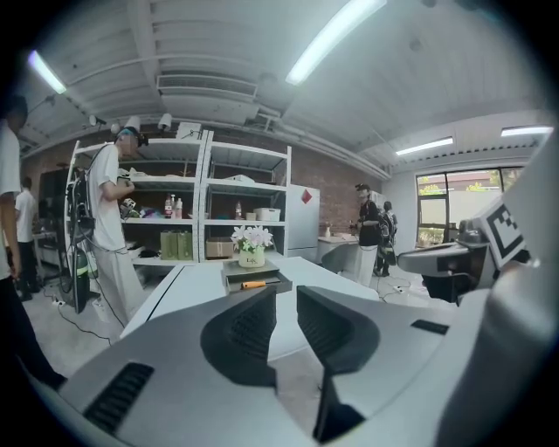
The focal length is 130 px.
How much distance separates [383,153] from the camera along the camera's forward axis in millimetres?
2634

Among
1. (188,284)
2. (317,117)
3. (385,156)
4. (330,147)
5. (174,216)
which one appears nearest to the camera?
(188,284)

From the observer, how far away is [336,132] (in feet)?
7.388

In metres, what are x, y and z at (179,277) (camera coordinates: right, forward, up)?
(-0.462, 0.489, -0.247)

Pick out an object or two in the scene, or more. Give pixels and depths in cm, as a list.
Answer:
- screwdriver (254, 284): 47.1 cm

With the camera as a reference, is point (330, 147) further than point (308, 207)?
Yes

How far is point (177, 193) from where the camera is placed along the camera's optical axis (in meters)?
1.559

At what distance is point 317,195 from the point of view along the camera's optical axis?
1828 mm

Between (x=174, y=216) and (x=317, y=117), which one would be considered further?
(x=317, y=117)

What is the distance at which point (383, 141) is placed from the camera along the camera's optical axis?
1.989 metres

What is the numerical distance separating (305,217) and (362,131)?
2.213 metres

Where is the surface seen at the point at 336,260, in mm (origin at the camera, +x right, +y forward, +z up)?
(623, 1384, -420)

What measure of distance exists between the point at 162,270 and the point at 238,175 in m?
1.505

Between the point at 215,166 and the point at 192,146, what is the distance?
1.920 feet

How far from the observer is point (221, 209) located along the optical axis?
72.18 inches

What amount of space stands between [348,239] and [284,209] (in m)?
1.443

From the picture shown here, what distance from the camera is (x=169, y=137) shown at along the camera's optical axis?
144.9cm

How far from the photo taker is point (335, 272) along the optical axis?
58.43 inches
